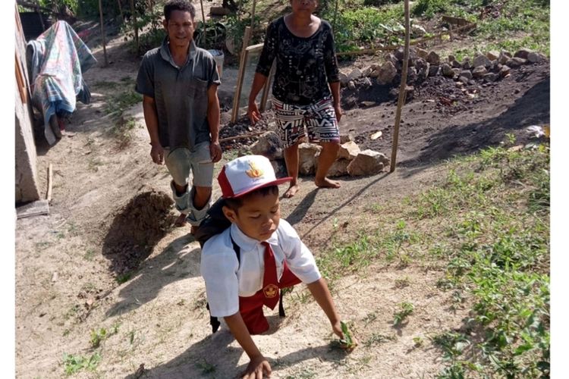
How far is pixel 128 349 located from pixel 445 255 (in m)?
2.01

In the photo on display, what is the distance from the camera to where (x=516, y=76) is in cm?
765

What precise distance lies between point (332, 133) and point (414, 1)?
8327mm

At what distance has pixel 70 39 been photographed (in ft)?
31.2

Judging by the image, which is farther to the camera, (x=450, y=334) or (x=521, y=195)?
(x=521, y=195)

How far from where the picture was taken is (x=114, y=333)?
407cm

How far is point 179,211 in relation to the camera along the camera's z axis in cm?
522

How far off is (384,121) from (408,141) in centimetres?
82

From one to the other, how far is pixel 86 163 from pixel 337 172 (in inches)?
141

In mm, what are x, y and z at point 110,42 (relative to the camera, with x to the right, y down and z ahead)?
(-3735, -3165, 13008)

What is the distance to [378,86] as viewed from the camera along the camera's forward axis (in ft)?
27.2

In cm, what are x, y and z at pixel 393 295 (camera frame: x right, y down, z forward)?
(60, 59, 336)

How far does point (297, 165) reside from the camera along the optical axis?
545cm

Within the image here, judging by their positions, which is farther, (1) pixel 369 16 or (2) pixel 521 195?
(1) pixel 369 16

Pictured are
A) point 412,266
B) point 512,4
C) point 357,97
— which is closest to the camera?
point 412,266

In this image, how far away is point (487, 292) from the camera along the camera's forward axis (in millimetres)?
2977

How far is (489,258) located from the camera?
330 cm

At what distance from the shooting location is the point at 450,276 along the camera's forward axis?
329 cm

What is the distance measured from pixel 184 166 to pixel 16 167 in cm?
299

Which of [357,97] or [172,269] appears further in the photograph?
[357,97]

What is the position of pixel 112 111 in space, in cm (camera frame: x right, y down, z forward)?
(-255, -115, 898)

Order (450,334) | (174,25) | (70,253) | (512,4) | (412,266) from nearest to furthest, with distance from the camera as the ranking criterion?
1. (450,334)
2. (412,266)
3. (174,25)
4. (70,253)
5. (512,4)

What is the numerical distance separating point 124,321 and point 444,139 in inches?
147
